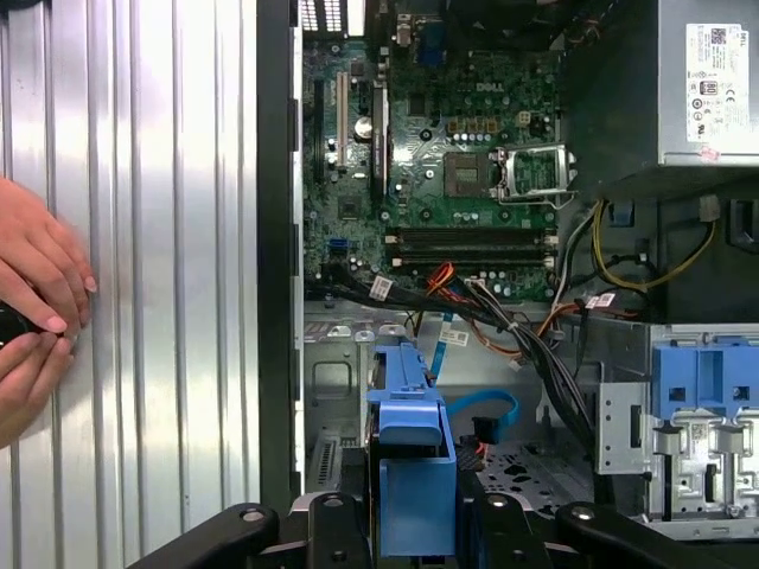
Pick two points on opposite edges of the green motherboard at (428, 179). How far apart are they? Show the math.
True span ≈ 19.6 cm
Edges: (427, 274), (431, 65)
Span in pixels = √((431 − 427)² + (274 − 65)²) = 209 px
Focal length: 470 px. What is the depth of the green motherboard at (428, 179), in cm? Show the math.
Distance = focal length × true span / span in pixels = 470 × 19.6 / 209 = 44.1 cm
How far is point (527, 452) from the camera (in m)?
0.45
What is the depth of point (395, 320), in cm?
41.4
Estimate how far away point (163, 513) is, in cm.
45.2
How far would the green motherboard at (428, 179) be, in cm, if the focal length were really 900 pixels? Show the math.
Distance = focal length × true span / span in pixels = 900 × 19.6 / 209 = 84.4 cm
